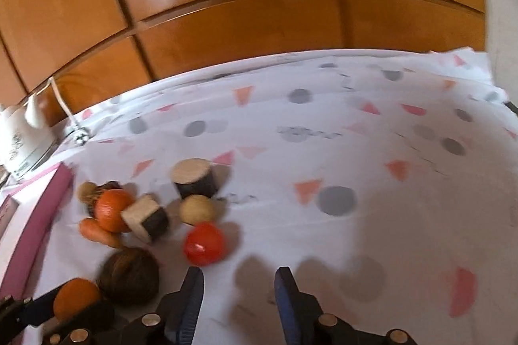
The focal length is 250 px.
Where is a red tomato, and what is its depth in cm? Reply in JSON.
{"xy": [204, 245], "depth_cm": 15.1}
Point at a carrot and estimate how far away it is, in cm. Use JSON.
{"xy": [90, 229], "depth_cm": 19.1}
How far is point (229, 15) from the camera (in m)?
0.328
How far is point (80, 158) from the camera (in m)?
0.305
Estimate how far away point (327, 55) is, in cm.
34.6
